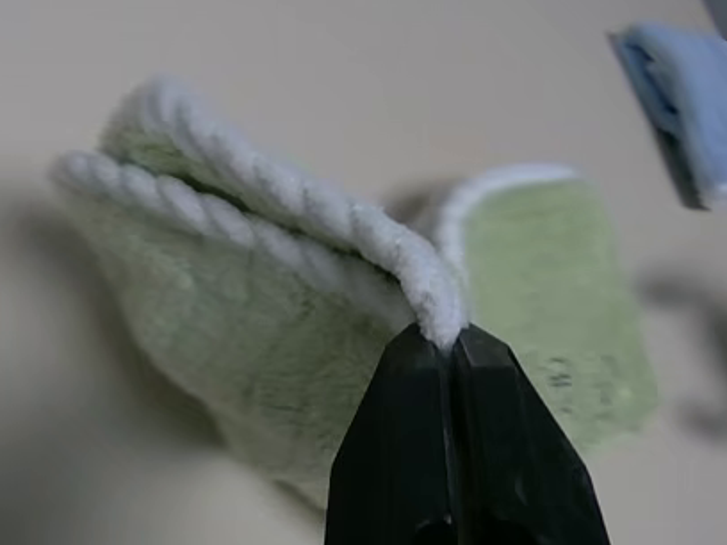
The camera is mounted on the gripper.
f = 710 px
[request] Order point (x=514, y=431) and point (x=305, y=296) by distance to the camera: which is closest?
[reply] That would be point (x=514, y=431).
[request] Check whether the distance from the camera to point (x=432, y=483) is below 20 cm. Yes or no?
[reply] Yes
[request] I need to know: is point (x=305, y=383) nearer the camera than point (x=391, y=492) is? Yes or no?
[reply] No
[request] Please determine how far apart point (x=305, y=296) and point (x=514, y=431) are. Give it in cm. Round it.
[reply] About 6 cm, straight-line.
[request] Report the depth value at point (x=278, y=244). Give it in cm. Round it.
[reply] Close to 13 cm.
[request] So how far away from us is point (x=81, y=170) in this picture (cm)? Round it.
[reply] 14 cm.
